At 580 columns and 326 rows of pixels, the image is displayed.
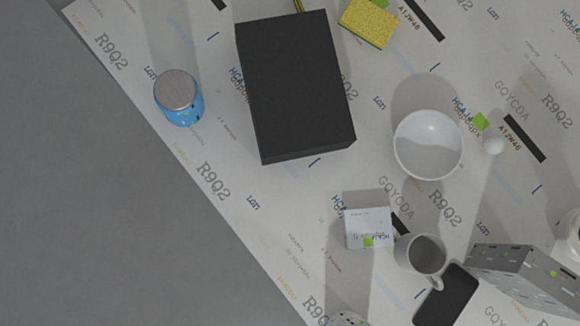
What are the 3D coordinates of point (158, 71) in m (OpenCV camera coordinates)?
(-0.254, -0.178, 0.977)

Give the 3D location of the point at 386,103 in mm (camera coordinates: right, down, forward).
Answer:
(193, -120, 1005)

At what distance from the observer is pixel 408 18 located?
1.035 m

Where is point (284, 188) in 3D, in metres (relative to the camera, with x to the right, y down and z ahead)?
(-0.010, 0.049, 0.965)

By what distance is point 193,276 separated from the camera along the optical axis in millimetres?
1764

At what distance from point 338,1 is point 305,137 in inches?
12.89

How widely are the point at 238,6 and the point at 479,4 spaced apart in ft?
1.665

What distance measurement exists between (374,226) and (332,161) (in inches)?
5.82

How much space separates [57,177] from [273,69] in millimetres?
1191

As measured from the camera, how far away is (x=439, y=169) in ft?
3.200

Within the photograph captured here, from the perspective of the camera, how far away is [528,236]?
3.248 ft

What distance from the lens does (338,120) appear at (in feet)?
2.946

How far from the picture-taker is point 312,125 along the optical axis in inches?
35.16

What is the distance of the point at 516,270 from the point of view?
77.9 centimetres

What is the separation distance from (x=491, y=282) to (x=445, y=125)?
309mm

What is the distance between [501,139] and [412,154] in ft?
0.568

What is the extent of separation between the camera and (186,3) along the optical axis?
3.284 ft

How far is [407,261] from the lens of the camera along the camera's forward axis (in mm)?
885
